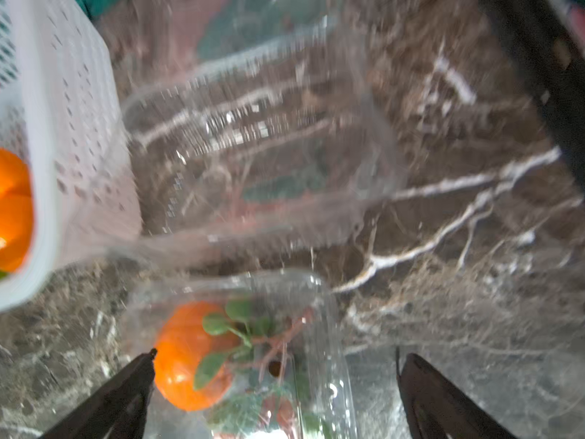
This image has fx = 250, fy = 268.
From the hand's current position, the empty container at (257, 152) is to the left.
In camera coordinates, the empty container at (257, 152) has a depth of 8.2 inches.
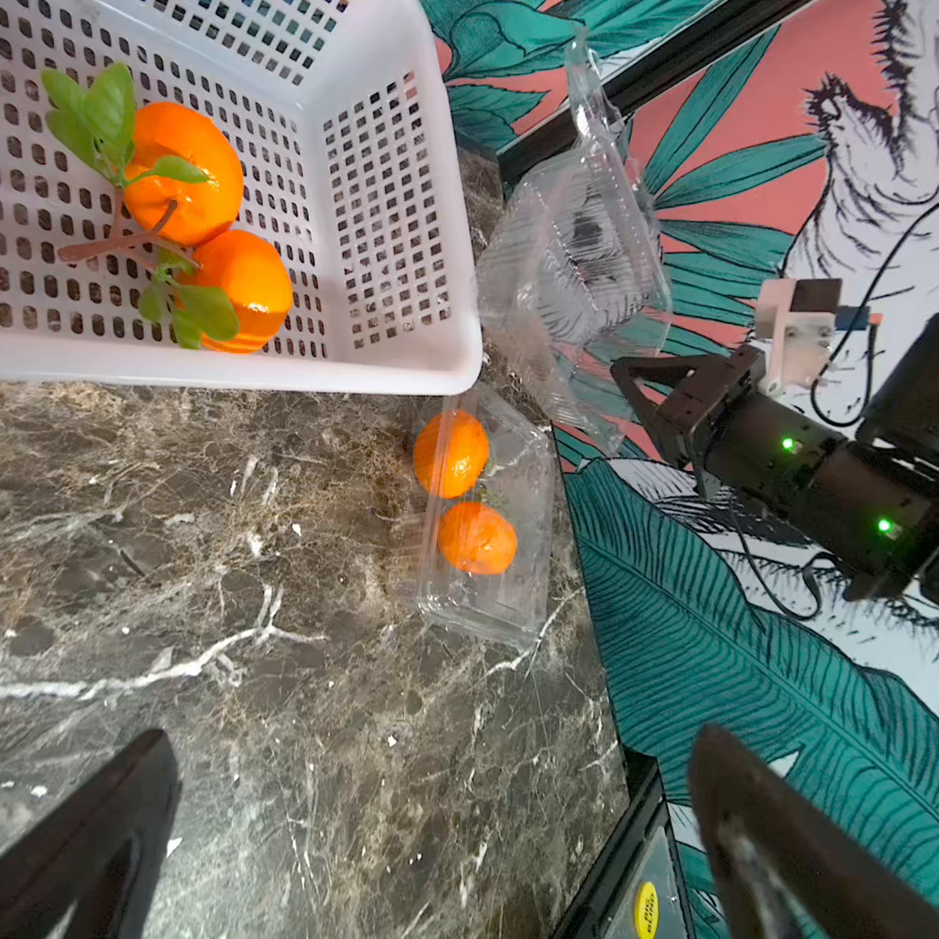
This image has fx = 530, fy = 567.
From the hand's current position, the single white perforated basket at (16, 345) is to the left.
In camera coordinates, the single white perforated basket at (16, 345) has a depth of 6.2 inches.
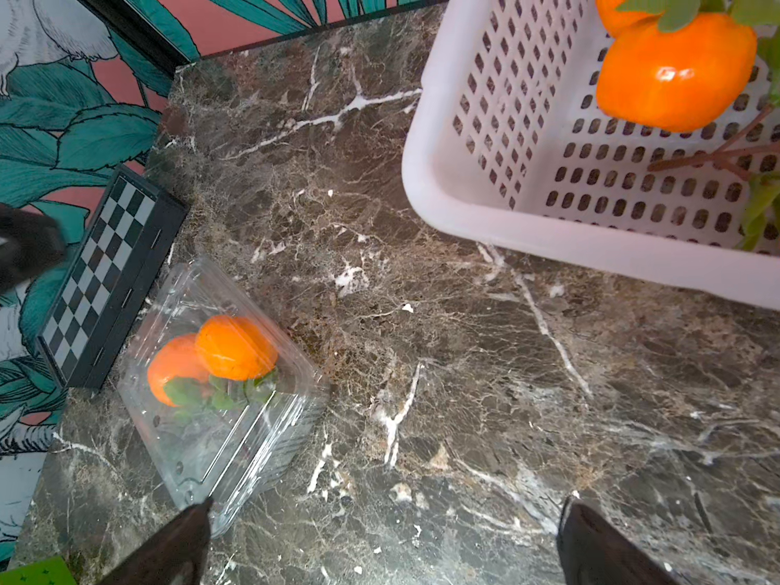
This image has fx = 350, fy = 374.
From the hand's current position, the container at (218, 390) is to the left.
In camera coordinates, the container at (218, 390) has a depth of 12.7 inches.
